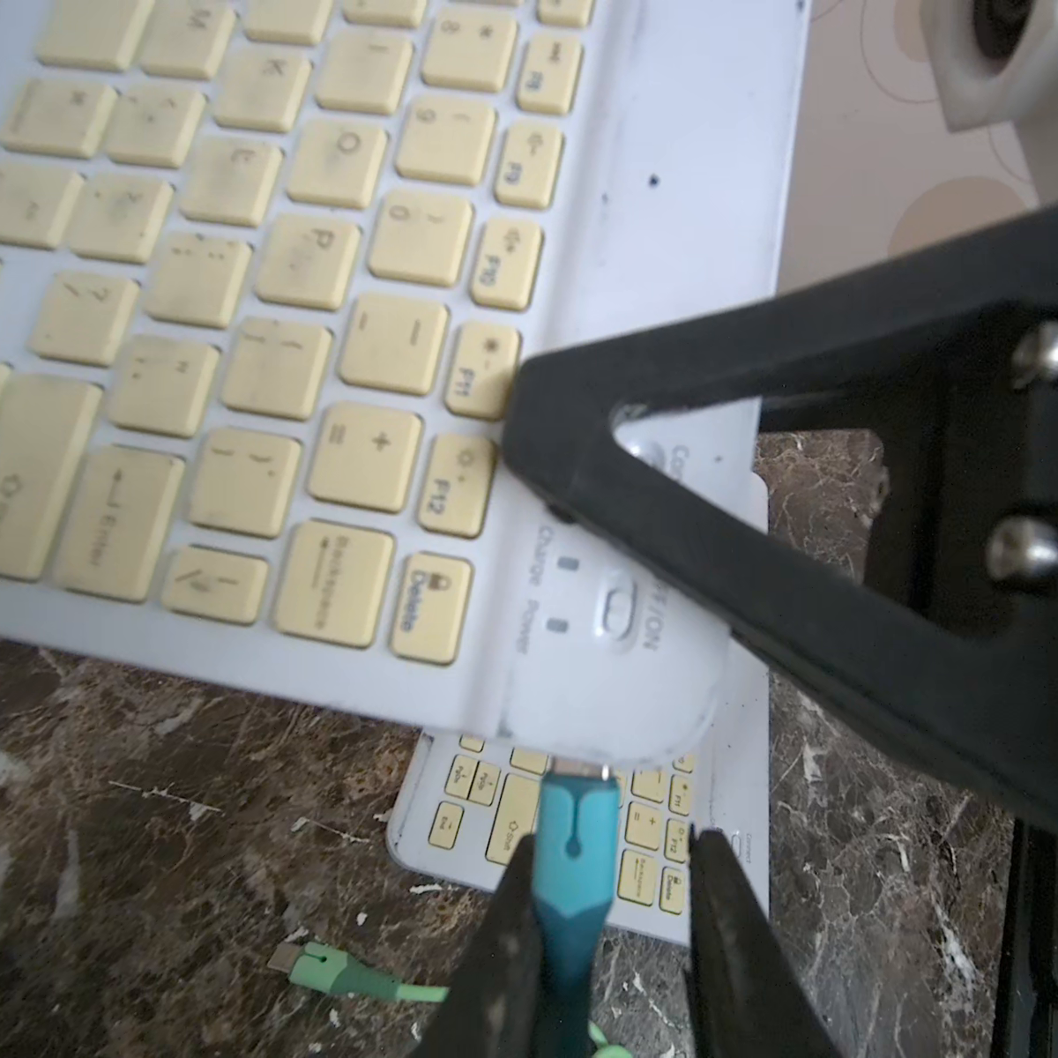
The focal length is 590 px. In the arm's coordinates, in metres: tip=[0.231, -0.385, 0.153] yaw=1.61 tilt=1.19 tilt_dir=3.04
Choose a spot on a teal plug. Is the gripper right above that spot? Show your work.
Teal plug: at (578, 844)
Where the gripper would land: (478, 967)
Error right in the image ~ -0.013 m (measured parallel to the ground, though from here the point appears right of the landing spot)
Error up in the image ~ -0.003 m
Image right, in the arm's axes = (cos(yaw), sin(yaw)) = (cos(1.61), sin(1.61)) = (-0.039, 0.999)
Image up, in the arm's axes = (-sin(yaw), cos(yaw)) = (-0.999, -0.039)
Move = error right * image right + error up * image up = -0.013 * (-0.039, 0.999) + (-0.003) * (-0.999, -0.039) = (0.004, -0.013) m
Target = tip + move = (0.231, -0.385) + (0.004, -0.013) = (0.235, -0.398) m
Length of the move = sqrt(0.004**2 + (-0.013)**2) = 0.014 m
Lined up (within 0.02 m)? 0.014 < 0.02, so yes
